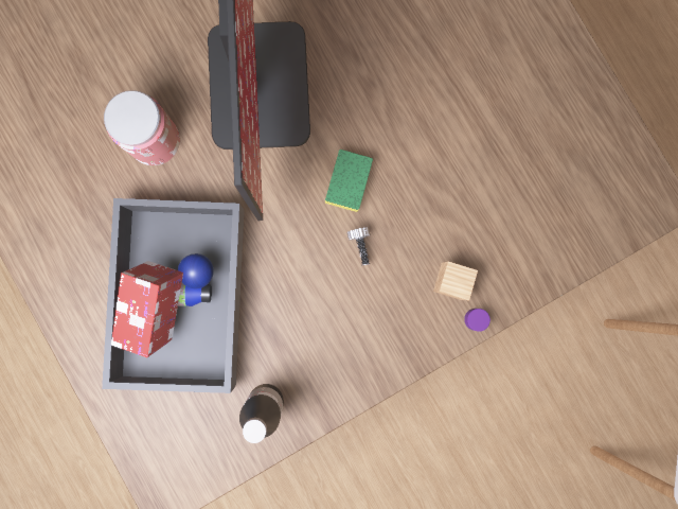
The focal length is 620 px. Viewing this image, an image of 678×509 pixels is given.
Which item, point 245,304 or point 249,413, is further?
point 245,304

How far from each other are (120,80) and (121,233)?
28.0cm

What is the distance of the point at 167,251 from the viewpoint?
1.057 m

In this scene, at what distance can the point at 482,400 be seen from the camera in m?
1.873

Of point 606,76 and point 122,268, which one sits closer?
point 122,268

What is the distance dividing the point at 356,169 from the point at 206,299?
13.07 inches

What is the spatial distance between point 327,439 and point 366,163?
105.4 centimetres

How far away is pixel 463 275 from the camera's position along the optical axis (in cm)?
103.1

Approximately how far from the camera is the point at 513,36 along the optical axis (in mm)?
1115

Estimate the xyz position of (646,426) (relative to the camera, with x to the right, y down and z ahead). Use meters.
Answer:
(0.922, 0.516, 1.892)

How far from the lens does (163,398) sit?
1043mm

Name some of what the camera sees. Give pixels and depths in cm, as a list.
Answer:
- bolt (360,242): 105.0 cm
- ball (196,270): 97.4 cm
- cube (456,281): 103.0 cm
- sponge (349,180): 105.4 cm

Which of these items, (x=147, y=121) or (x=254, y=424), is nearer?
(x=254, y=424)

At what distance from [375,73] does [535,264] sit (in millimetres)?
434

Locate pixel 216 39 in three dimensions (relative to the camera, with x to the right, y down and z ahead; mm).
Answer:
(-212, -372, 1078)

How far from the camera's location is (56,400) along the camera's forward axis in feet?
5.938

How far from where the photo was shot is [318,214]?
1.077 meters

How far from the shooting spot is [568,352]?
6.217 ft
